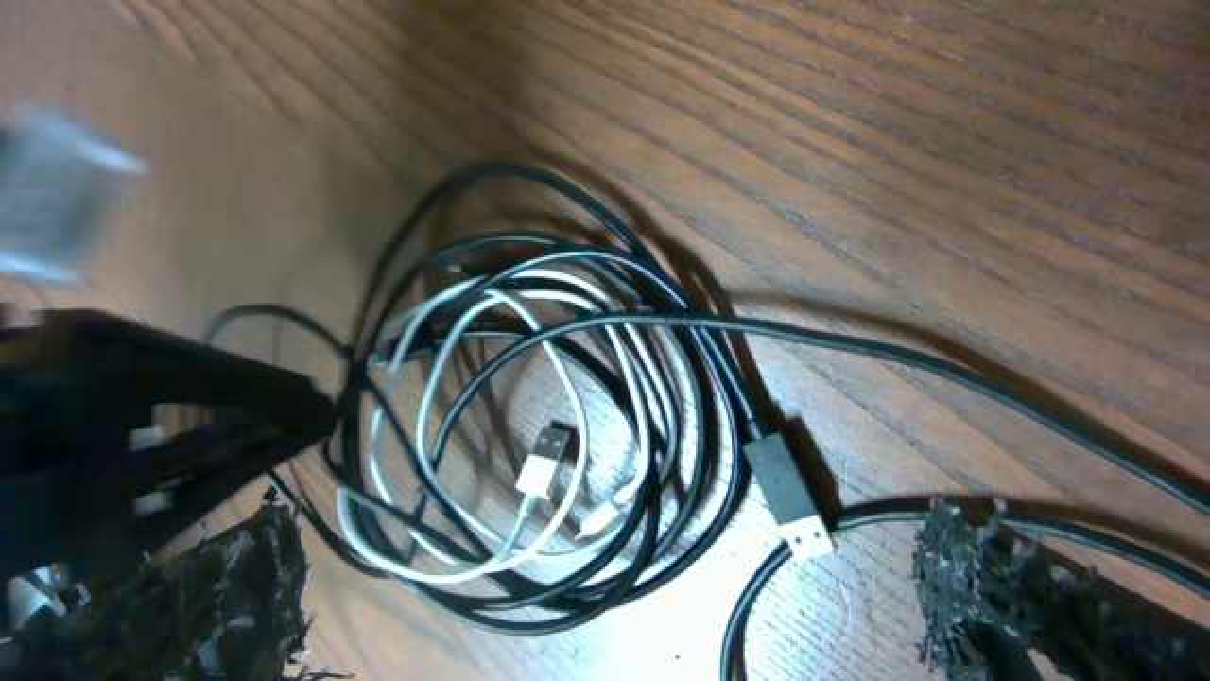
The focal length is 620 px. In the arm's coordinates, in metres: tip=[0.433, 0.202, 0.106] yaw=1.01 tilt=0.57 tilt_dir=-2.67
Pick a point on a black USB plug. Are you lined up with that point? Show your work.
Black USB plug: at (783, 485)
Spot straight below the gripper: (775, 404)
Offset right in the image ≈ 0.006 m
Offset up in the image ≈ -0.022 m
Image right, in the arm's axes = (cos(yaw), sin(yaw)) = (cos(1.01), sin(1.01)) = (0.532, 0.847)
Image up, in the arm's axes = (-sin(yaw), cos(yaw)) = (-0.847, 0.532)
Move = offset right * image right + offset up * image up = 0.006 * (0.532, 0.847) + (-0.022) * (-0.847, 0.532) = (0.022, -0.007) m
New position = tip + move = (0.433, 0.202) + (0.022, -0.007) = (0.455, 0.195) m
Length of the move = sqrt(0.022^2 + (-0.007)^2) = 0.023 m
Lined up (within 0.02 m)? 0.023 >= 0.02, so no
